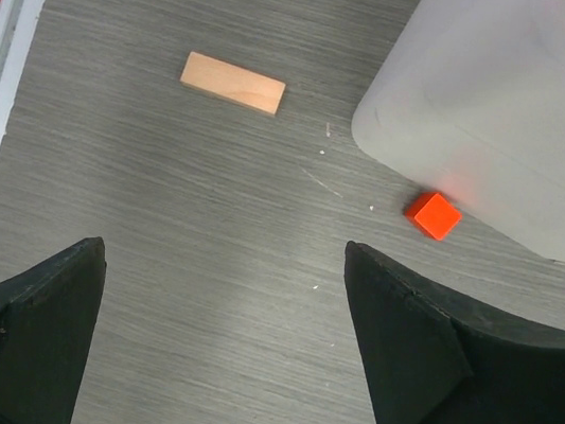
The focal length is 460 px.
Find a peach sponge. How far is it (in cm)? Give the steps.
Location: (231, 83)
Edges: (185, 66), (280, 99)
Span in pixels = sqrt((280 - 185)**2 + (99 - 66)**2) = 101 px
Actual span ~ 7.5 cm
Distance from the camera = focal length * actual span / span in pixels = 460 * 7.5 / 101 = 34.2 cm
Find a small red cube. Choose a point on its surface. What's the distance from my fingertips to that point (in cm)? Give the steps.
Where the fingertips would meet: at (223, 249), depth ~ 14.9 cm
Small red cube: at (431, 216), depth ~ 31.8 cm
Ahead = object depth - fingertip depth = 31.8 - 14.9 = 16.9 cm
Right of the fingertips ~ 14.3 cm
Down from the fingertips ~ -0.3 cm
Total distance = sqrt(ahead**2 + right**2 + down**2) = sqrt(16.9**2 + 14.3**2 + (-0.3)**2) = 22.1 cm
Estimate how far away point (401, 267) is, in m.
0.113
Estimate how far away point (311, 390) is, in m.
0.347
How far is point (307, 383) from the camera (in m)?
0.347
